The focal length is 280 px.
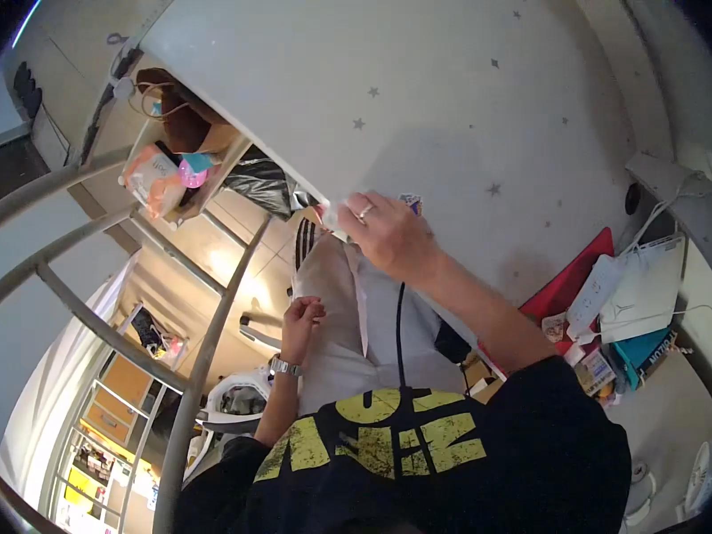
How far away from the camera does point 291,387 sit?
1.459 ft

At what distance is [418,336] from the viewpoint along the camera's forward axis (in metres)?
0.56

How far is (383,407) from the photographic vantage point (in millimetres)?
291

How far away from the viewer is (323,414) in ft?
0.90

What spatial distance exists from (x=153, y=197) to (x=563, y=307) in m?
0.87

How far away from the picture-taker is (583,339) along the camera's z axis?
0.47 m

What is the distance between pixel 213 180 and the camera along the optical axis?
1.682 feet

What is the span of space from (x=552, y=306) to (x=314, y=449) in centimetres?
53.2

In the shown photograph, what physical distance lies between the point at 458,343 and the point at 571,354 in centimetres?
34.3

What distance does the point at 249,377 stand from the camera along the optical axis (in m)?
0.94

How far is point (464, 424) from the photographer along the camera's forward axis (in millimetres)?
224

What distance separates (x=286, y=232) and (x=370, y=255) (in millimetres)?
901

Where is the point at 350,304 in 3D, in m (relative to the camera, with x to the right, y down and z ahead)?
(-0.015, 0.100, 0.728)

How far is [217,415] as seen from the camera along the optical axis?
2.604ft

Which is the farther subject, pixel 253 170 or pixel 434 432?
pixel 253 170

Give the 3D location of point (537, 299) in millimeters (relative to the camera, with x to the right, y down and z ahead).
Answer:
(361, 61, 456)

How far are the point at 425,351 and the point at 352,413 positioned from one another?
0.29 m

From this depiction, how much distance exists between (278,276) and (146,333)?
0.99 meters

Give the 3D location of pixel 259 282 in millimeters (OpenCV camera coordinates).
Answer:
(-461, 74, 1257)
